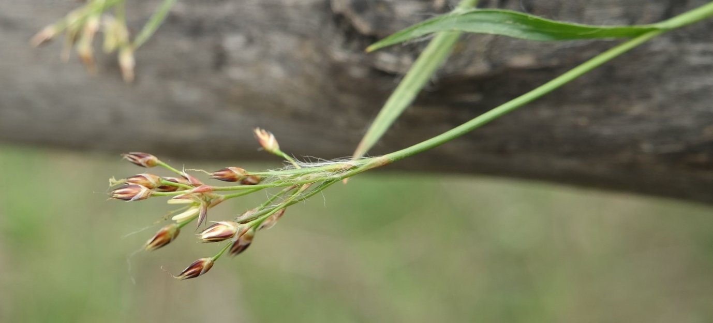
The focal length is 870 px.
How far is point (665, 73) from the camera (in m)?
0.119
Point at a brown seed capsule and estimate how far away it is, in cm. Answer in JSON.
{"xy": [221, 231], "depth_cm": 7.5}
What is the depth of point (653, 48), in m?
0.118
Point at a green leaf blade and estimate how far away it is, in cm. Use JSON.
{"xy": [509, 28], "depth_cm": 9.0}
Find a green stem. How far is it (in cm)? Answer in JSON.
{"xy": [523, 98], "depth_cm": 8.2}
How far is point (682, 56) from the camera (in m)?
0.117
